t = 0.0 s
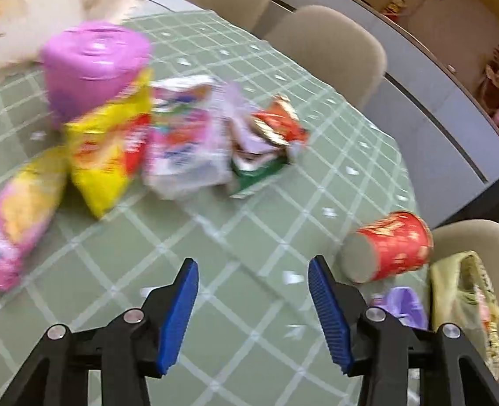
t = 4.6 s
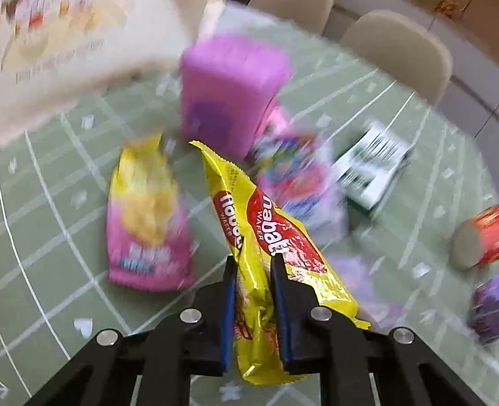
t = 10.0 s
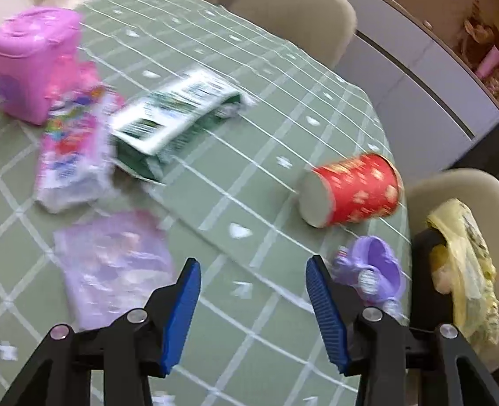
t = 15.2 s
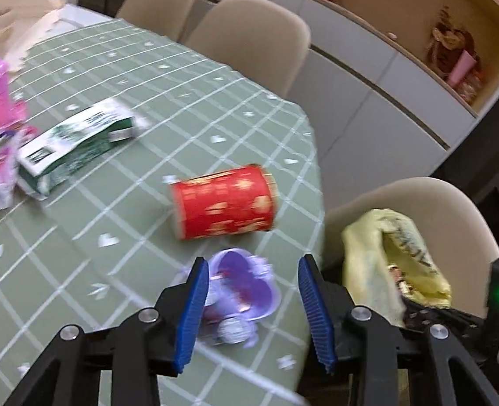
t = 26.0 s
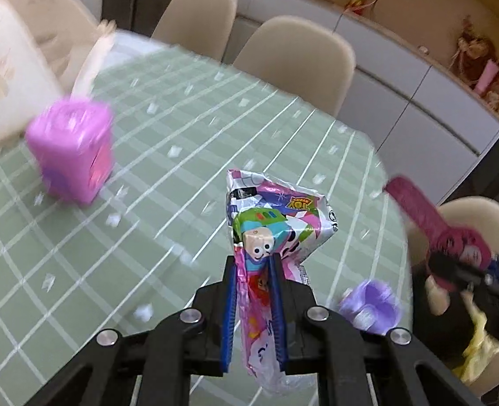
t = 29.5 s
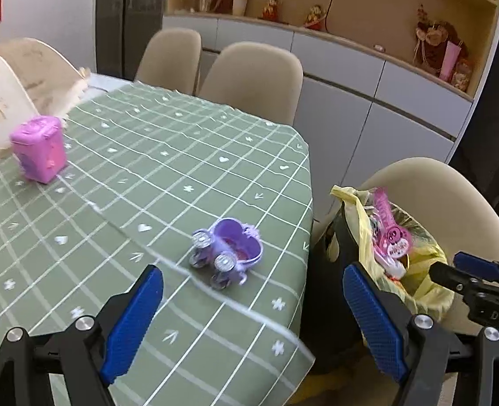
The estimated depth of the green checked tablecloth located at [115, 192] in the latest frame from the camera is 37.3 cm.
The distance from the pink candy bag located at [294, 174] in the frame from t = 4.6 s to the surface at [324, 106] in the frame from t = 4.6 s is 17.4 cm.
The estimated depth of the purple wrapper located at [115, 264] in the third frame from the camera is 16.7 cm.
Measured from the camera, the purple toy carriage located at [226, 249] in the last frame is 27.2 cm away.
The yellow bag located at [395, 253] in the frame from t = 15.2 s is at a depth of 32.6 cm.
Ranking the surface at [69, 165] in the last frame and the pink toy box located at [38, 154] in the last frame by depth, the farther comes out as the surface at [69, 165] in the last frame.
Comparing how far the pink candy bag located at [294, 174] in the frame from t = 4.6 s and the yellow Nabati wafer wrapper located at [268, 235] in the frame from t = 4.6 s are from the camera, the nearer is the yellow Nabati wafer wrapper.
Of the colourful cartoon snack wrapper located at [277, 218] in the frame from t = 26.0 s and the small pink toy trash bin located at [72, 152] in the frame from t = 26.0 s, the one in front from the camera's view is the colourful cartoon snack wrapper.
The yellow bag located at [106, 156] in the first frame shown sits 18.0 cm from the camera.
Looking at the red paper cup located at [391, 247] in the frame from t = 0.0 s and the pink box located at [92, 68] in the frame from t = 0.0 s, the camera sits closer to the pink box.
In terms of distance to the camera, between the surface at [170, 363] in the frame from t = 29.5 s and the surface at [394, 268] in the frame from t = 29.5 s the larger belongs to the surface at [394, 268] in the frame from t = 29.5 s.
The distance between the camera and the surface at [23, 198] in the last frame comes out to 32.5 cm.
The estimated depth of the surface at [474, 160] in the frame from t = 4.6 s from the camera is 38.1 cm.
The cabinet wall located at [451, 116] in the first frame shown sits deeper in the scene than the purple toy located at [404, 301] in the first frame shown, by 61.6 cm.
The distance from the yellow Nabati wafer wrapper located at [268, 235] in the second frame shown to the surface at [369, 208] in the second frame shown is 12.4 cm.
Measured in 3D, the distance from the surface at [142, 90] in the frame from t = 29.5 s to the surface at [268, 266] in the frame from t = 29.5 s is 64.3 cm.
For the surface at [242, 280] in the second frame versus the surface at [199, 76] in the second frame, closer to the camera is the surface at [242, 280] in the second frame.
